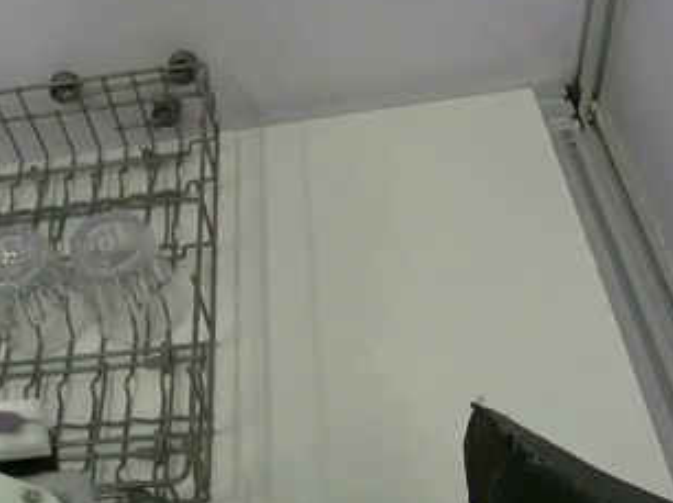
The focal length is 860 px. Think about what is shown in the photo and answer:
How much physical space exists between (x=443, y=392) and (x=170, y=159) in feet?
1.232

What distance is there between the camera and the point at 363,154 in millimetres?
846

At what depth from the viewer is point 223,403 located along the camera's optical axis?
0.670 metres

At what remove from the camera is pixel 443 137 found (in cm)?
85.2

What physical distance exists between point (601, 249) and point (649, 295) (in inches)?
2.13

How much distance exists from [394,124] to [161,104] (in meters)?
0.231

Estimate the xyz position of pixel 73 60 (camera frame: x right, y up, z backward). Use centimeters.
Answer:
(-25.6, 18.6, -82.2)

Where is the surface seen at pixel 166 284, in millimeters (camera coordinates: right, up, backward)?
(-145, -28, -717)

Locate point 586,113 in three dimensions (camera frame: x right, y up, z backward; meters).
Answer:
(0.242, 0.135, -0.895)

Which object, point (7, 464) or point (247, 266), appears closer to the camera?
point (7, 464)

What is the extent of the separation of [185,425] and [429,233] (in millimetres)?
272

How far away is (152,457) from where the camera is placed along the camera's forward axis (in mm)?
639

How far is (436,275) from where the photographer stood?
2.424ft

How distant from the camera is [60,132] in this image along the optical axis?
86.6 centimetres

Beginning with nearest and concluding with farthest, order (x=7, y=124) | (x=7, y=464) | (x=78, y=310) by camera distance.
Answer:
(x=7, y=464), (x=78, y=310), (x=7, y=124)

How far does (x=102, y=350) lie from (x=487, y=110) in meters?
0.436

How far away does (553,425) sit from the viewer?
63.8cm

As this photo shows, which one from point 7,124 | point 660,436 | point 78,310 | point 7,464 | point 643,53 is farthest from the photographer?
point 7,124

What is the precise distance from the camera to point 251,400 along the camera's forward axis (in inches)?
26.37

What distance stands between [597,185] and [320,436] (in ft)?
1.202

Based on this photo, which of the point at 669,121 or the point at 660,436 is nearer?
the point at 660,436

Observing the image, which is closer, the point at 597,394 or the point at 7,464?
the point at 7,464

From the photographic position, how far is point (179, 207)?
0.816 metres
